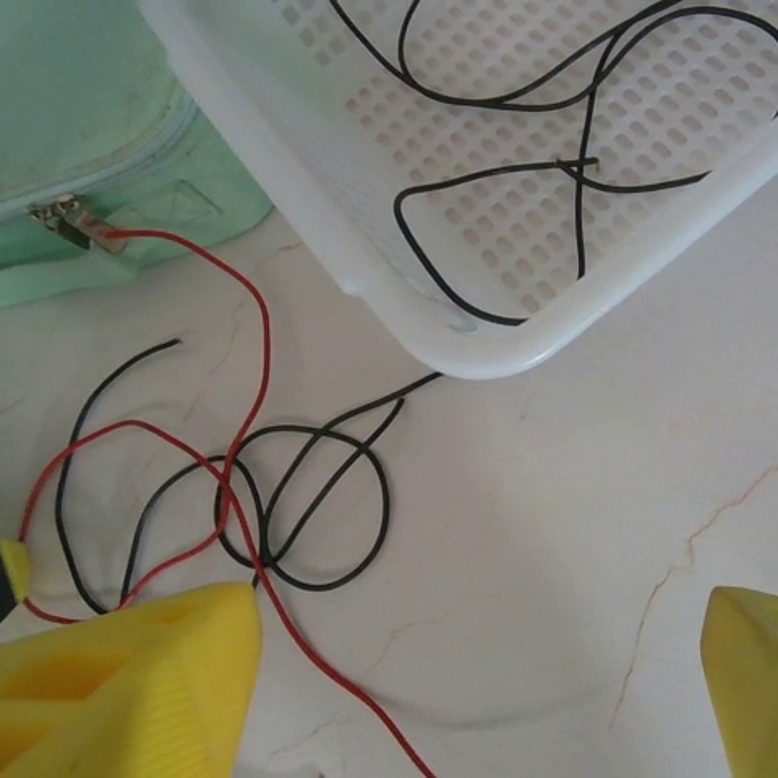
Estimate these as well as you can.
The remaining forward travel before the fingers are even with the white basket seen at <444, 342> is 12 cm.
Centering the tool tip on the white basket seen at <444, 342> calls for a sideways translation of 1 cm left.
